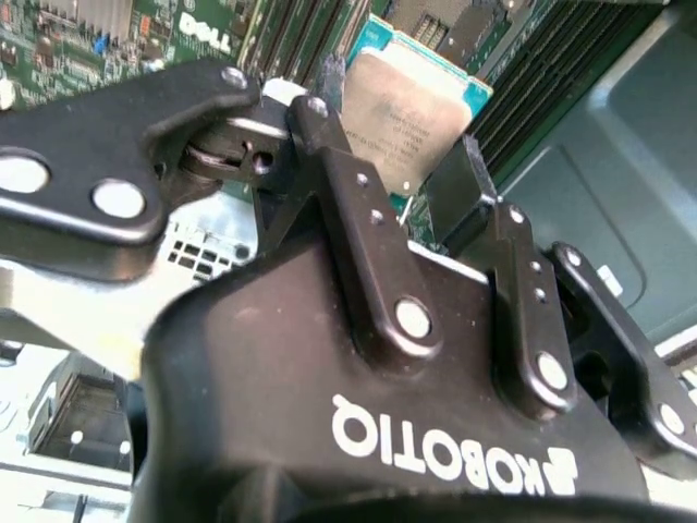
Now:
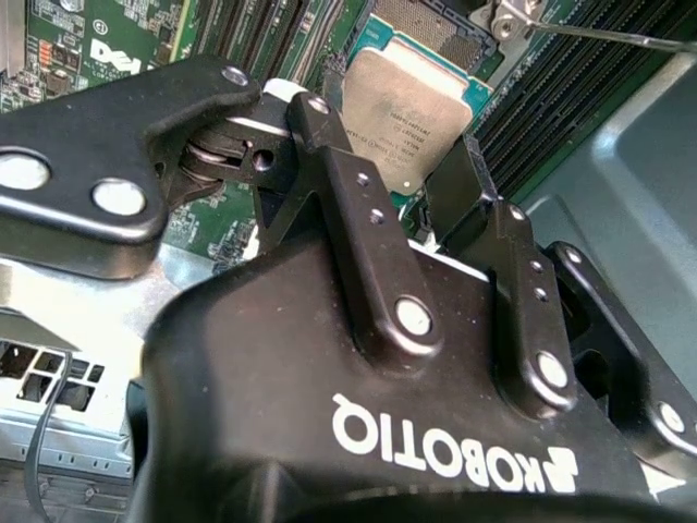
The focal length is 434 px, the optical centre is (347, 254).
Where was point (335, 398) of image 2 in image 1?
on the gripper
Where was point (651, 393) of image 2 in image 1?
on the gripper
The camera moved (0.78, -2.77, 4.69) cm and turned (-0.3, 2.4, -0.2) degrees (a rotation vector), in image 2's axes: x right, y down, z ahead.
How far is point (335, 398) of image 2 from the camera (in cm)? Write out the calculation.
Same point in image 1: it moves with the camera, so can't triangulate
Depth ≈ 6.6 cm
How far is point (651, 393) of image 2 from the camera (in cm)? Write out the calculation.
Same point in image 1: it moves with the camera, so can't triangulate
Depth ≈ 9.9 cm
